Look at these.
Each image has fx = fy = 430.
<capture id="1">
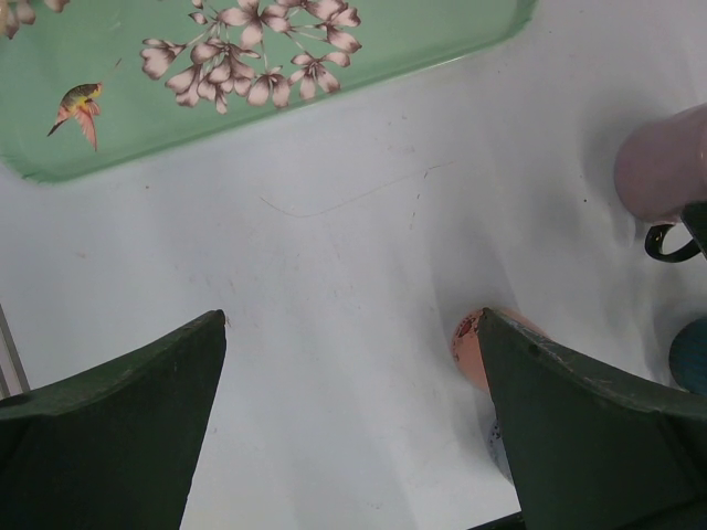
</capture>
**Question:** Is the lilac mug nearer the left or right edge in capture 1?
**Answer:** Right

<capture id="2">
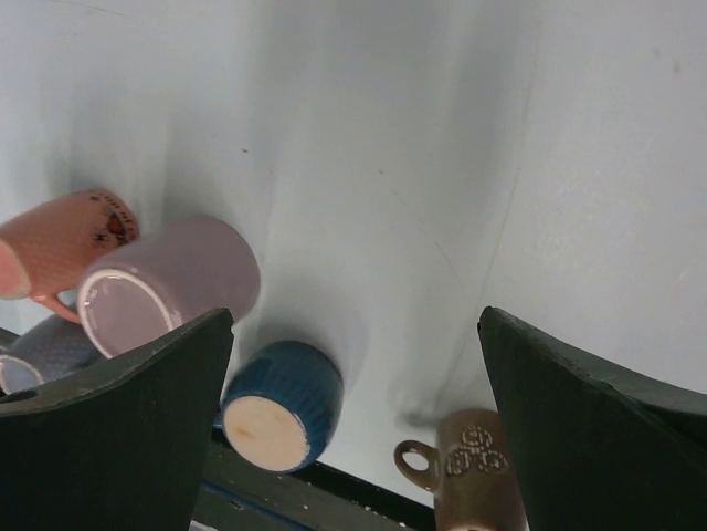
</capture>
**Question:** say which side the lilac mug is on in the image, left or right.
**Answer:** Left

